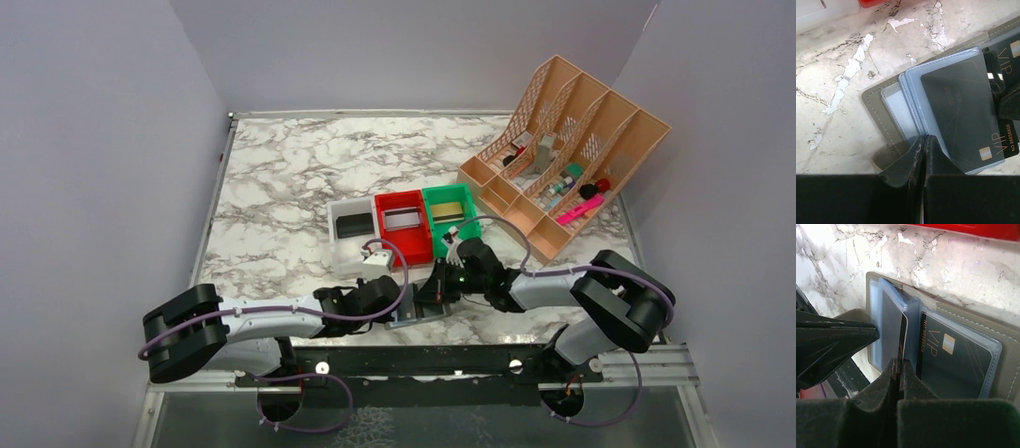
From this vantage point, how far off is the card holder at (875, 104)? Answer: The card holder at (875, 104) sits about 15 cm away.
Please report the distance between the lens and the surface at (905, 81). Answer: It's roughly 14 cm from the lens.
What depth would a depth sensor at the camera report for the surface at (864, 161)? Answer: I'd estimate 15 cm.
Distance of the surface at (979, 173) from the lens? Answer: Around 17 cm.
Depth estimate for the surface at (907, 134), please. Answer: That's 15 cm.
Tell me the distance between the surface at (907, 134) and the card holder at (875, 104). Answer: Around 3 cm, point to point.
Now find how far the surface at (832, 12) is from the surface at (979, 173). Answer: Around 16 cm, point to point.
